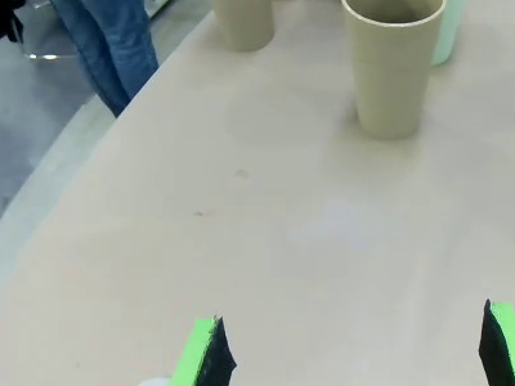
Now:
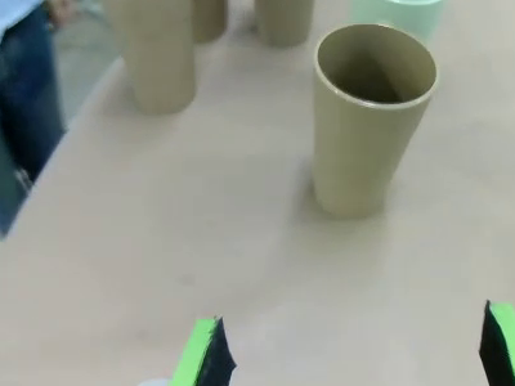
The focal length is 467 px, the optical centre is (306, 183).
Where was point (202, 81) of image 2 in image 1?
[279, 28]
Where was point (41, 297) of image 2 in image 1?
[121, 184]
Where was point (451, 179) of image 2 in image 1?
[484, 118]
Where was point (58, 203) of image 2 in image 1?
[147, 116]
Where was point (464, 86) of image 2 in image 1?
[512, 44]
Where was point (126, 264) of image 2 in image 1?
[194, 162]
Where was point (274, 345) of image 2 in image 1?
[301, 233]
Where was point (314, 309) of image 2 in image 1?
[340, 209]
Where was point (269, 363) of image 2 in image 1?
[294, 247]
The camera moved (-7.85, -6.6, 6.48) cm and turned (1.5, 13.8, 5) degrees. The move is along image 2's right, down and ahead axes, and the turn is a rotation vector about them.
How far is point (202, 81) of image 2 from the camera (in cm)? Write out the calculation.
Same point in image 1: (279, 28)
Lens distortion: too large to triangulate
Depth by eye ≈ 51.6 cm
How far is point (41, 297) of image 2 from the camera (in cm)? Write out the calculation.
Same point in image 1: (121, 184)
Lens distortion: too large to triangulate
Depth by eye ≈ 36.2 cm
